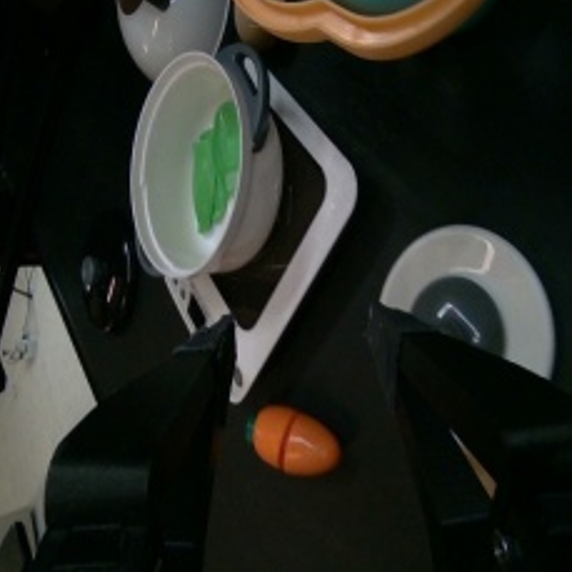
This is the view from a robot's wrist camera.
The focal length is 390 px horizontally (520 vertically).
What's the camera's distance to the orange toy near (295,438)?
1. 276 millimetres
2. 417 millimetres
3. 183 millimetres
1
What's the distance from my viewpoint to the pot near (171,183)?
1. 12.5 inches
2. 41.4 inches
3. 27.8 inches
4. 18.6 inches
1
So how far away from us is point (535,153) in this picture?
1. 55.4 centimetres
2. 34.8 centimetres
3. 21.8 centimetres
3
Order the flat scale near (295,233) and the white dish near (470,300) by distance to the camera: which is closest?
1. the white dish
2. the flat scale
1
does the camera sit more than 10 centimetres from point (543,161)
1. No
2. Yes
2
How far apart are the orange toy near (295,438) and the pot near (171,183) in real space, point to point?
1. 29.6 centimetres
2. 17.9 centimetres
2
